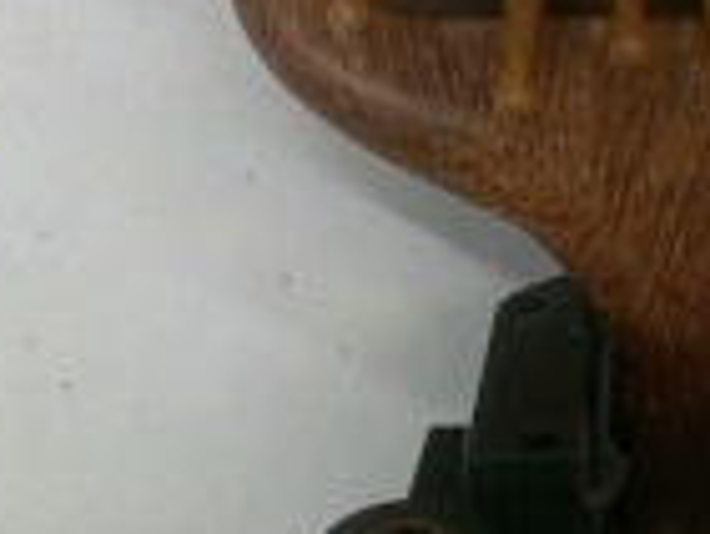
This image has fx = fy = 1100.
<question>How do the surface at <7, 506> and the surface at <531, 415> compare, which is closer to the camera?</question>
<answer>the surface at <531, 415></answer>
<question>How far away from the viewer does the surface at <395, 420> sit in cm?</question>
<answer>10.7 cm</answer>
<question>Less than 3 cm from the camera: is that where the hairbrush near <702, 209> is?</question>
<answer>no</answer>
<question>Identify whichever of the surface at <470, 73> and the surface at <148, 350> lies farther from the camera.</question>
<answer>the surface at <148, 350></answer>
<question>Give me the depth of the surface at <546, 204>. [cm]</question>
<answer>7.6 cm</answer>
